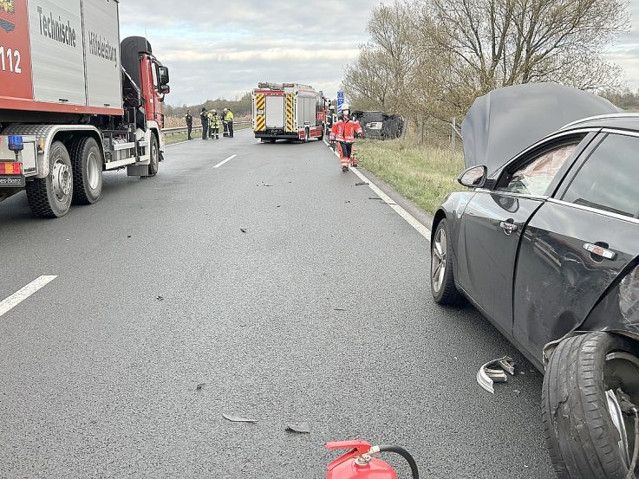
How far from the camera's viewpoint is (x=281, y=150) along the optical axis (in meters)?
29.5

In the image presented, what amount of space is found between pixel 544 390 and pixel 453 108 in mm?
22045

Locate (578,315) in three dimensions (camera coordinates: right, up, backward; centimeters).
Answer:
(112, -33, -285)

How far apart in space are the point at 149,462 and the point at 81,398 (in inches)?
33.1

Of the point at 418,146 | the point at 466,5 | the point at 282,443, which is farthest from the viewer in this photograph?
the point at 418,146

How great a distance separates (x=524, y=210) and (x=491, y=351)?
1.10m

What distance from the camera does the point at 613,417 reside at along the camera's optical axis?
7.70 feet

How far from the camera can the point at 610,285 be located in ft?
8.69

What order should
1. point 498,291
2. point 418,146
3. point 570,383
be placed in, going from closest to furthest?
point 570,383
point 498,291
point 418,146

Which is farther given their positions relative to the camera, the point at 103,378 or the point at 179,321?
the point at 179,321

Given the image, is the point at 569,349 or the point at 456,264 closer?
the point at 569,349

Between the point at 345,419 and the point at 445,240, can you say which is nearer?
the point at 345,419

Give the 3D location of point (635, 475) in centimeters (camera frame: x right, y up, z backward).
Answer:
(111, -83, -232)

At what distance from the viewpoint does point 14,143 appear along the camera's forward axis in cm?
840

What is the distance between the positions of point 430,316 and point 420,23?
2070 centimetres

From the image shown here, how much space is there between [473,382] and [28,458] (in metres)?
2.36

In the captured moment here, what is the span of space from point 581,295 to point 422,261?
4.11 metres

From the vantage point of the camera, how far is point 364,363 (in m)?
4.15

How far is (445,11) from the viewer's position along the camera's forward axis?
22.8m

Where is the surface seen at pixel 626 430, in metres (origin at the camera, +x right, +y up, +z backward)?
(1.11, -0.69, -2.37)

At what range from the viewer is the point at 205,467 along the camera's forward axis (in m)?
2.94

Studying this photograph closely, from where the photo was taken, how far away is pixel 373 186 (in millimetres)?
14296

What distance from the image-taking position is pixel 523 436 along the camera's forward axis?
10.6 ft
